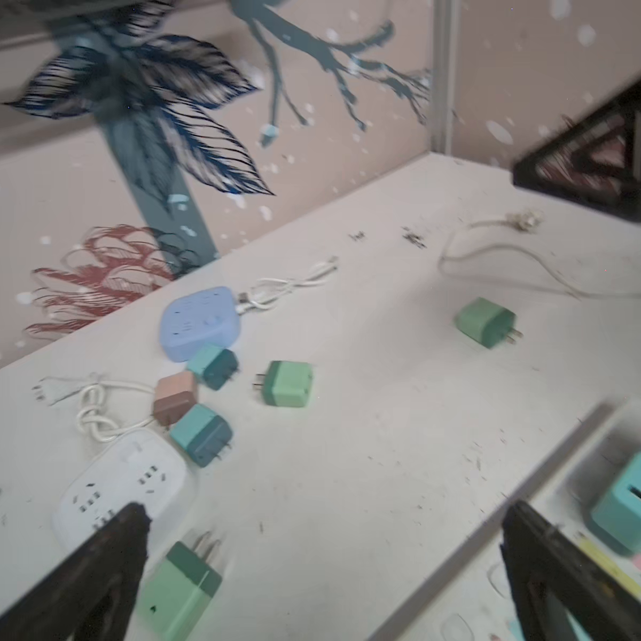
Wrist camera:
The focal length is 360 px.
1. Would the teal plug at x=212, y=364 appear on the right or left if this photo were shown mirrored?
Right.
2. If a tool must reach the teal plug at x=212, y=364 from the side not facing the green plug at x=486, y=321, is that right or left, from the camera's view?
Left.
3. Which way should the camera pan to push the green plug at x=486, y=321 further from the centre of the view, left or right?
Left.
